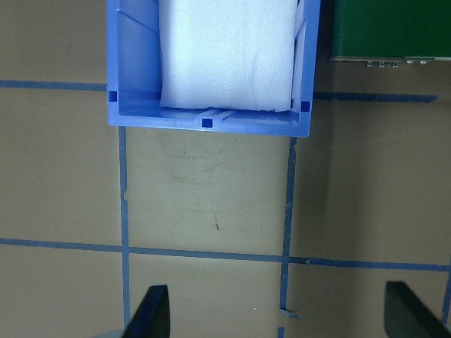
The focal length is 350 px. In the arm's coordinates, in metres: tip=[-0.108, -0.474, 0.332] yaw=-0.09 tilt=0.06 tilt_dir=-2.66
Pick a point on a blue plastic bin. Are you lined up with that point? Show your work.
Blue plastic bin: at (133, 34)
Going straight down, the gripper lands at: (270, 171)
Gap right in the picture: about -0.141 m
Gap up in the picture: about 0.165 m
Picture right, in the arm's axes = (cos(yaw), sin(yaw)) = (cos(-0.09), sin(-0.09)) = (0.996, -0.090)
Picture up, in the arm's axes = (-sin(yaw), cos(yaw)) = (0.090, 0.996)
Move = gap right * picture right + gap up * picture up = -0.141 * (0.996, -0.090) + 0.165 * (0.090, 0.996) = (-0.126, 0.177) m
New position = tip + move = (-0.108, -0.474) + (-0.126, 0.177) = (-0.234, -0.297) m
Distance to move = sqrt((-0.126)^2 + 0.177^2) = 0.217 m
Lined up (within 0.02 m)? 0.217 >= 0.02, so no
